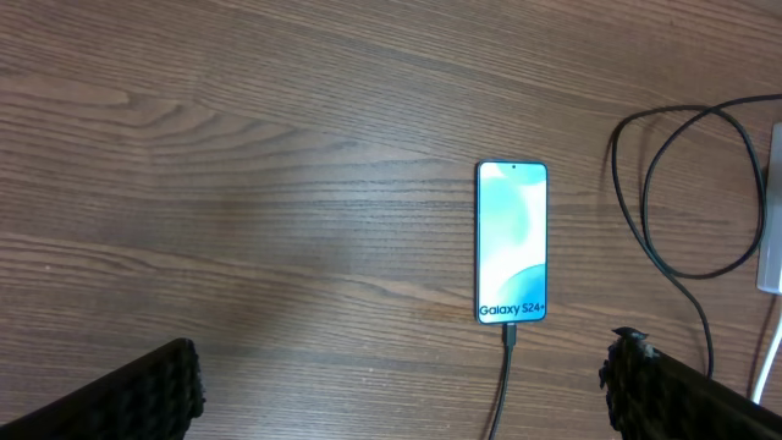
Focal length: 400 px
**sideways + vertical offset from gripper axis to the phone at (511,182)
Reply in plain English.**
To line the gripper up with the phone at (511,182) in its own frame, it should move 4.6 inches to the right and 2.5 inches down.

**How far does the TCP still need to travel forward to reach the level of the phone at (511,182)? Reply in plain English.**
Depth-wise, along the approach, the phone at (511,182) lies in front of the fingers by 11.6 inches.

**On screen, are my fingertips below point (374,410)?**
No.

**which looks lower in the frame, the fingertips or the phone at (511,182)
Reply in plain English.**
The fingertips are lower in the frame.

